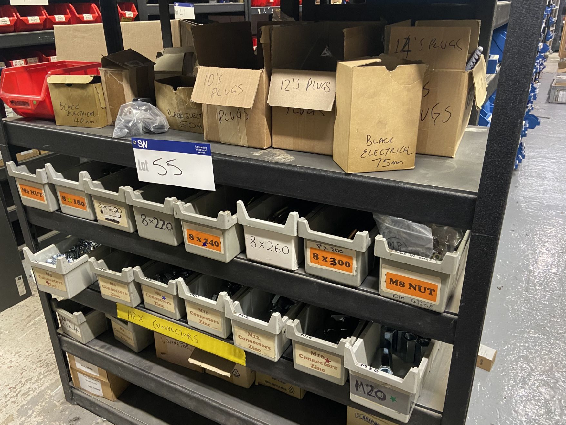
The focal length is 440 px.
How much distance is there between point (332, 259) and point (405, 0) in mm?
1107

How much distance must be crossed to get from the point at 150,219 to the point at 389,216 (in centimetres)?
63

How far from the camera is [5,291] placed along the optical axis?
2273 mm

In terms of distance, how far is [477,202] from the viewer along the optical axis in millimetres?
775

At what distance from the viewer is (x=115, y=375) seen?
160cm

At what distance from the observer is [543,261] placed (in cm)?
255

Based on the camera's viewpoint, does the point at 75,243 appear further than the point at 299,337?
Yes

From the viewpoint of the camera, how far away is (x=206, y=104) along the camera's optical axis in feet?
3.35

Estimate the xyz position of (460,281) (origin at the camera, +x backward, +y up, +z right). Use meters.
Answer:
(-1.09, -0.17, 0.43)

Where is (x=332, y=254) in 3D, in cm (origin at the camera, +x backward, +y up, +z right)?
(-97, -9, 11)

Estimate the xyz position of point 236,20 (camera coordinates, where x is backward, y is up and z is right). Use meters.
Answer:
(-3.94, 1.70, -0.42)

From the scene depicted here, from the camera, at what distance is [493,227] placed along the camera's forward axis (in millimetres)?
779

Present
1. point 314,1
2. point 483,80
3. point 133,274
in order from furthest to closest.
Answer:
point 314,1, point 133,274, point 483,80

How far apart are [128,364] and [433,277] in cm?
108

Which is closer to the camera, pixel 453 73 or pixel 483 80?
pixel 453 73

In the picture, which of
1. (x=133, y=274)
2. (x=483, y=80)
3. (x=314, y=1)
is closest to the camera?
(x=483, y=80)

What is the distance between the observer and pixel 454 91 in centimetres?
89

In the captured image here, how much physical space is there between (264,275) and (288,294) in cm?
7

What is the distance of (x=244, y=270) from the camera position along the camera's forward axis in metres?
1.11

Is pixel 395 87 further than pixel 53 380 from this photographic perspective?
No

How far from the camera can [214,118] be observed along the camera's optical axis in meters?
1.07

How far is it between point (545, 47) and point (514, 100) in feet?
12.3

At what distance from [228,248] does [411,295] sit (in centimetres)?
44
